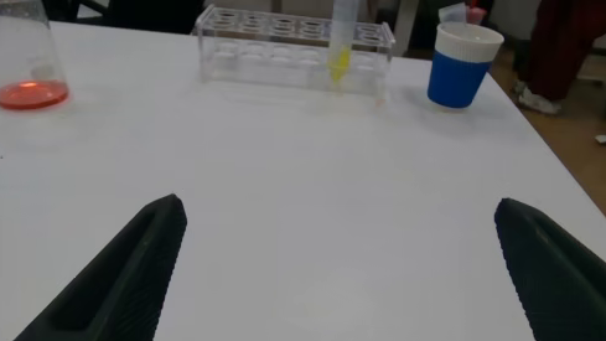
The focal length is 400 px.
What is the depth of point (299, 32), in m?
0.526
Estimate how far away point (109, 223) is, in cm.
31.3
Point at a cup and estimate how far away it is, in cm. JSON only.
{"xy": [469, 42], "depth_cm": 44.8}
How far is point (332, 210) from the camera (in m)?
0.350
